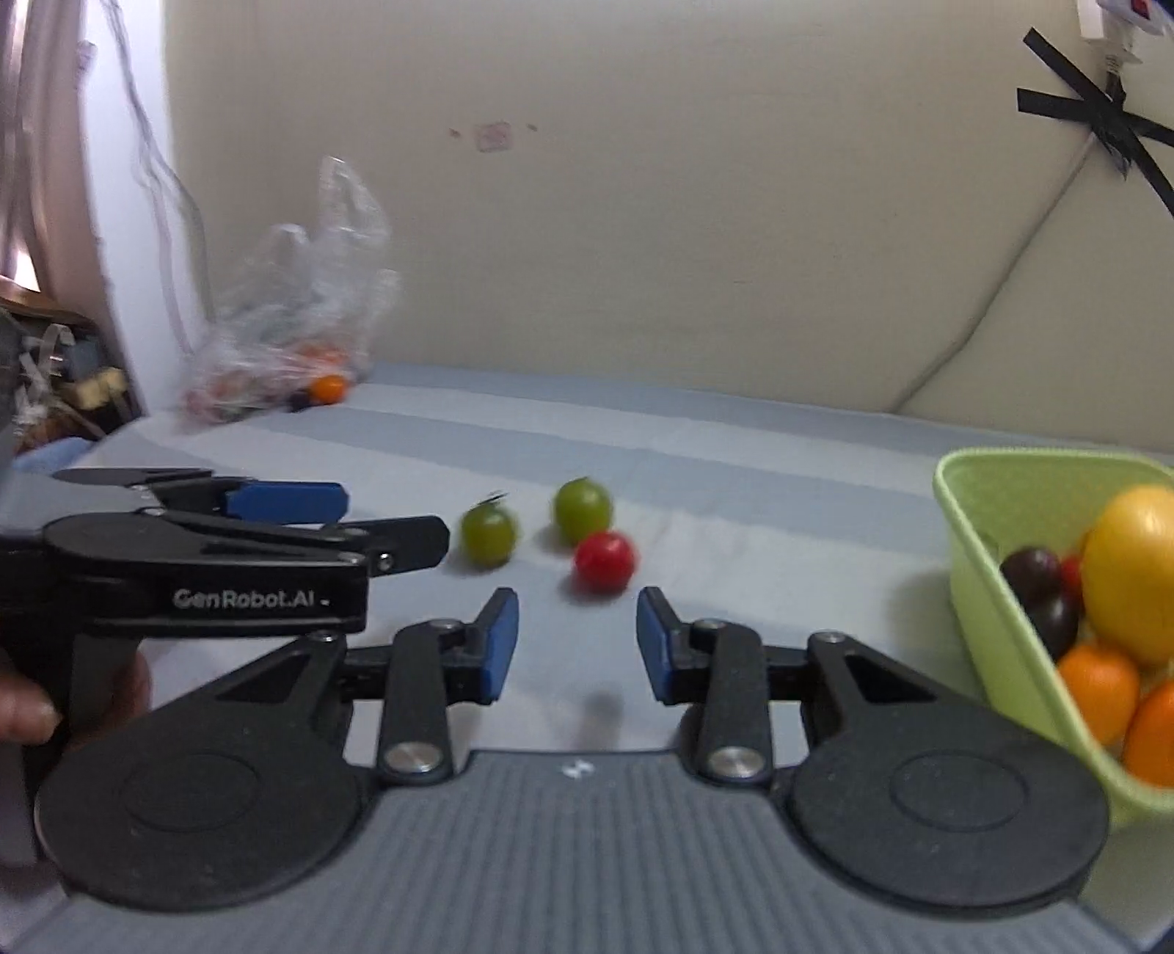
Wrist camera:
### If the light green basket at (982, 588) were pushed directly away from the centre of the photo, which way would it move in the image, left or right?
right

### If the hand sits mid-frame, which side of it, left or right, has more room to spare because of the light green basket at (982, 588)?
left

